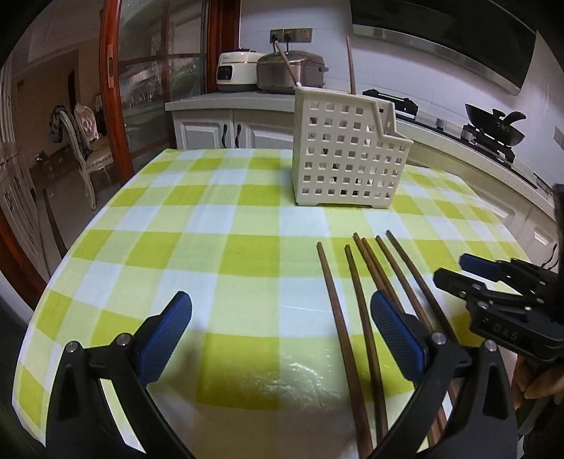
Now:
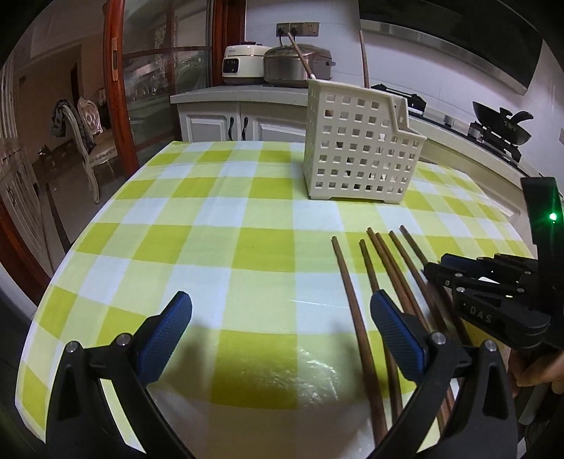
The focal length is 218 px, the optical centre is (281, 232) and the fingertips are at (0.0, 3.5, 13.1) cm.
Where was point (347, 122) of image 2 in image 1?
[331, 129]
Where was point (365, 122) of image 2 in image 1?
[350, 128]
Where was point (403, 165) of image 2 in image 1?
[389, 169]
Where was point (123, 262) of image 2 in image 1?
[117, 268]
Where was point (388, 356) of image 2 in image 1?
[372, 361]
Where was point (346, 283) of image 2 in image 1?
[329, 288]
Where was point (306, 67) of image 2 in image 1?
[292, 74]
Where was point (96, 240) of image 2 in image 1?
[91, 247]
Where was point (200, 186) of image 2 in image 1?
[191, 193]
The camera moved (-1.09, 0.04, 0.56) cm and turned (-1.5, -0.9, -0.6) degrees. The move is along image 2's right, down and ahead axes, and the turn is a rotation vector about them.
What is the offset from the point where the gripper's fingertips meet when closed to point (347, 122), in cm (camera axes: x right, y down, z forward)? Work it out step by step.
Same point in image 1: (331, 129)
Lens distortion: too large to triangulate
Depth ≈ 20.7 cm
Right of the camera ≈ 7.1 cm
Down from the camera ≈ -11.9 cm
Offset = (right, down, depth) − fingertips = (7.1, -11.9, 20.7) − (0.0, 3.5, 13.1) = (7.1, -15.4, 7.6) cm
Would the fingertips close on that exact spot? no
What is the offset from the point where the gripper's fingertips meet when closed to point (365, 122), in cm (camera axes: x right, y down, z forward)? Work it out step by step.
Same point in image 1: (350, 128)
Lens distortion: too large to triangulate
Depth ≈ 20.5 cm
Right of the camera ≈ 9.3 cm
Down from the camera ≈ -12.1 cm
Offset = (right, down, depth) − fingertips = (9.3, -12.1, 20.5) − (0.0, 3.5, 13.1) = (9.3, -15.6, 7.4) cm
Would the fingertips close on that exact spot? no
